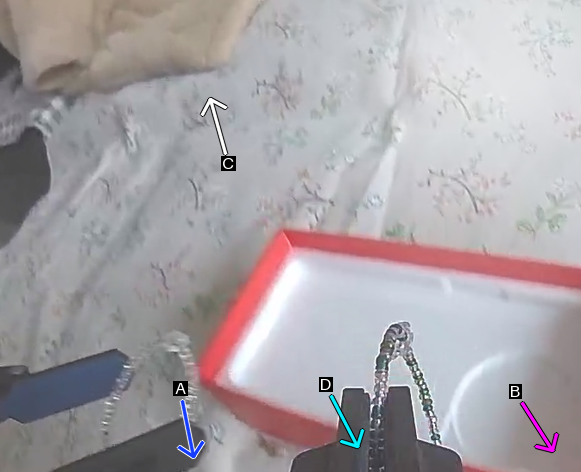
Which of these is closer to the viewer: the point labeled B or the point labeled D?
It looks like the point labeled D is nearer.

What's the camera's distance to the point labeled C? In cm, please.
I'd say 51.0cm.

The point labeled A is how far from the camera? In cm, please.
15.6cm.

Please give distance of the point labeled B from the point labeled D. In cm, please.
It's about 11.8cm.

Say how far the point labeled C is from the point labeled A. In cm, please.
About 41.1cm apart.

